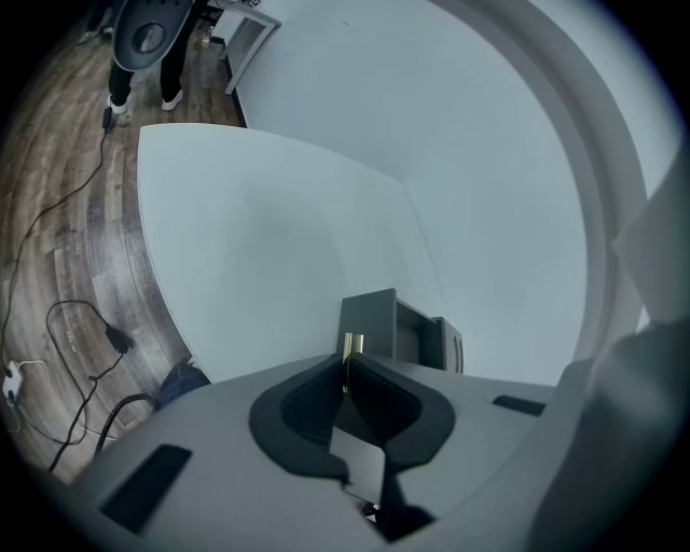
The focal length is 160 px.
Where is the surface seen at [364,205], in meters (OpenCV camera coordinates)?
(0.030, -0.112, 0.247)

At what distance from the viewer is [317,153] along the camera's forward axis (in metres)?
0.19

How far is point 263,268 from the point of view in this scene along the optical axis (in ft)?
0.36

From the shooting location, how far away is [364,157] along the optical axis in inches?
19.17

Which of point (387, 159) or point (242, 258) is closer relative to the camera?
point (242, 258)

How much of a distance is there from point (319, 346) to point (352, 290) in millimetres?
70

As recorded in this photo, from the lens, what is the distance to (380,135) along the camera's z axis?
44.1 cm

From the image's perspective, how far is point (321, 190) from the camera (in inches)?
6.96

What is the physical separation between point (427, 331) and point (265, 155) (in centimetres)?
28.4

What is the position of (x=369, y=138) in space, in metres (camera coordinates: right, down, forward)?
(0.077, -0.453, 0.441)

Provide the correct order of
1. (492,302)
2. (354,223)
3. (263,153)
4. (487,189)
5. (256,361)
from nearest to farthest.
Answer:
(256,361) → (263,153) → (354,223) → (487,189) → (492,302)

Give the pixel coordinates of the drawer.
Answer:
[372,319]

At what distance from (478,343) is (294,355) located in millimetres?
725

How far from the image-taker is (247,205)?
0.354 feet

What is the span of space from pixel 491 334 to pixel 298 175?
75.8 centimetres

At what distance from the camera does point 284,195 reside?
135mm

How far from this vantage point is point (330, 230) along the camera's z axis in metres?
0.17

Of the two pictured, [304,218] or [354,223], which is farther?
[354,223]
